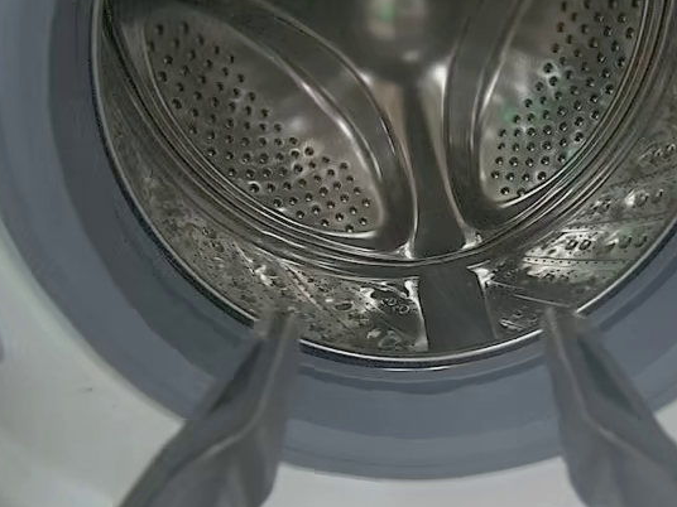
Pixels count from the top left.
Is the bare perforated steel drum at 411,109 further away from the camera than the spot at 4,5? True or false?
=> True.
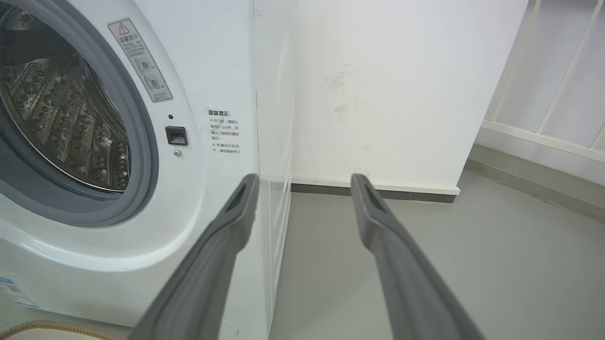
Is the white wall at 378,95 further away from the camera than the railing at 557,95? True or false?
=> False.
